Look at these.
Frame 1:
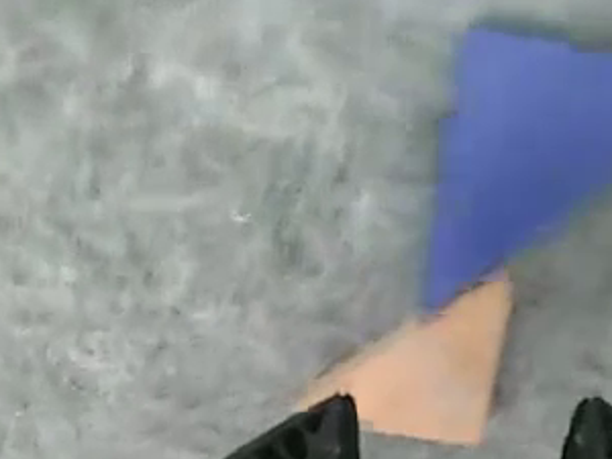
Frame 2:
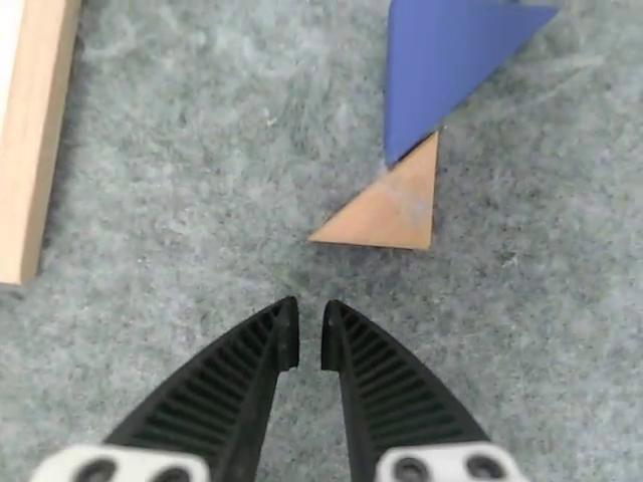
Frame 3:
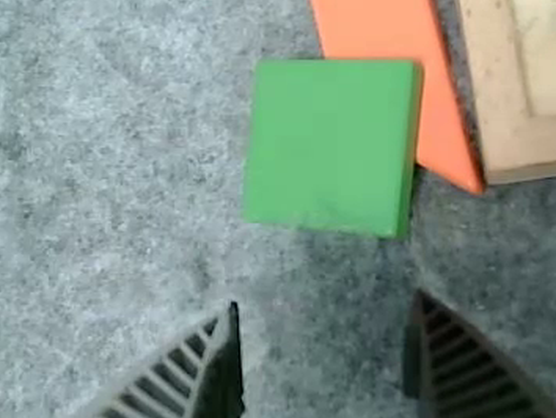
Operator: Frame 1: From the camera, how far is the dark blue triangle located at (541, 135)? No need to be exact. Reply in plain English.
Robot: The camera is 15 cm from the dark blue triangle located at (541, 135).
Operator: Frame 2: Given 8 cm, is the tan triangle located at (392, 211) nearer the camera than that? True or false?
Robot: False
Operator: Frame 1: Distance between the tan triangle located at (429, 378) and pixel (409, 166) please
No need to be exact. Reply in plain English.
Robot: About 4 cm.
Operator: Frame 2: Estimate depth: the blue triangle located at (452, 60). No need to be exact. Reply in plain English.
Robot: About 13 cm.
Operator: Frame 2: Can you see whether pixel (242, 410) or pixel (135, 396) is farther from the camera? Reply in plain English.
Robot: Pixel (135, 396), it's more distant.
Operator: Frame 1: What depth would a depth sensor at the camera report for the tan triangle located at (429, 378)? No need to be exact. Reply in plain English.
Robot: 16 cm.
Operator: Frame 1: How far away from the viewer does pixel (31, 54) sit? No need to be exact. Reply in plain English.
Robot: Approximately 16 cm.
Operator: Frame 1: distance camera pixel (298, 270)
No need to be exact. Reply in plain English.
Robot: The camera is 17 cm from pixel (298, 270).
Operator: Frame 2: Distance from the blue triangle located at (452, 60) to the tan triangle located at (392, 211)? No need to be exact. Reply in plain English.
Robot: About 5 cm, straight-line.
